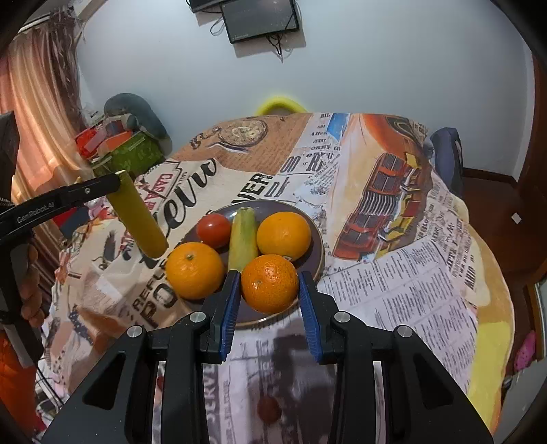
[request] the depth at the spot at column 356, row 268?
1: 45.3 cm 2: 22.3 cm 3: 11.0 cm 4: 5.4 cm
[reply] 2
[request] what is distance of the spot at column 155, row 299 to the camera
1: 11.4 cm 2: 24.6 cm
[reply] 2
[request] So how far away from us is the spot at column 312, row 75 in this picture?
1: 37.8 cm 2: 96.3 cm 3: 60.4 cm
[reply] 2
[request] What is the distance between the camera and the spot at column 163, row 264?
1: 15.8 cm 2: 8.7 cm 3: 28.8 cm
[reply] 3
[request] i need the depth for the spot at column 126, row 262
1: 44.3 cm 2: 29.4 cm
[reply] 2
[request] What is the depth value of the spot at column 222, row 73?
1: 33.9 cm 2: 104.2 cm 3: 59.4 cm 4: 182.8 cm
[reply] 2
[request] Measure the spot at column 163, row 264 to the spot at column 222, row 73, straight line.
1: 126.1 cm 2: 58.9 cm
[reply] 1
